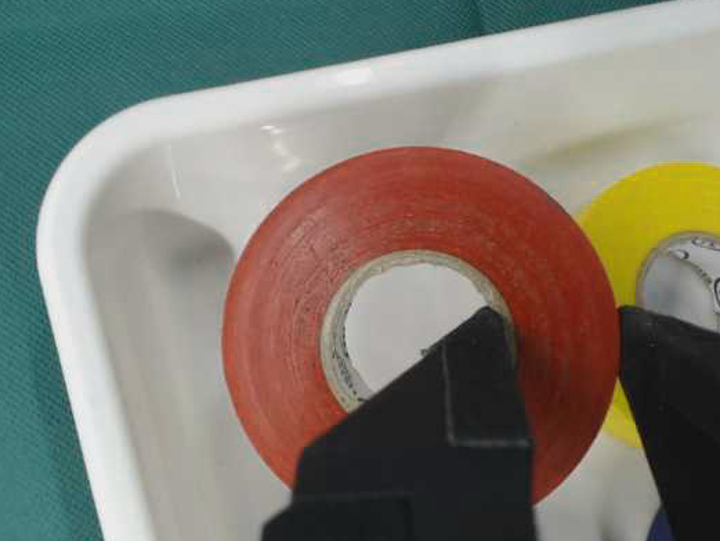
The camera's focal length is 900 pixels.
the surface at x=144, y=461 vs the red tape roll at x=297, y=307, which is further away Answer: The surface at x=144, y=461.
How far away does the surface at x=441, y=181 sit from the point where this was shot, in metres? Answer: 0.155 meters.
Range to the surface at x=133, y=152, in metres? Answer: 0.188 meters.
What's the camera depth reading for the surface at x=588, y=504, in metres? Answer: 0.227 meters.
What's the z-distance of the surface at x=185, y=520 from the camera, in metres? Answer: 0.195 meters.
